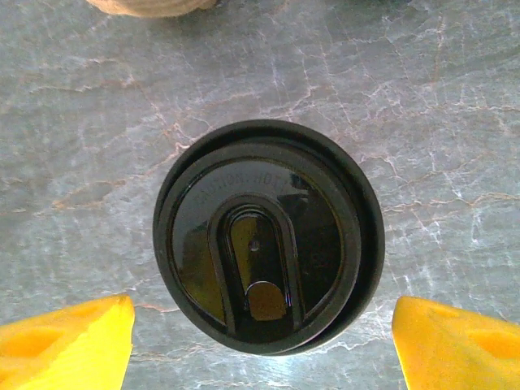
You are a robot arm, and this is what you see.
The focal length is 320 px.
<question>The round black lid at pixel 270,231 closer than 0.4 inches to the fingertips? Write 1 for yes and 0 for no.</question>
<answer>0</answer>
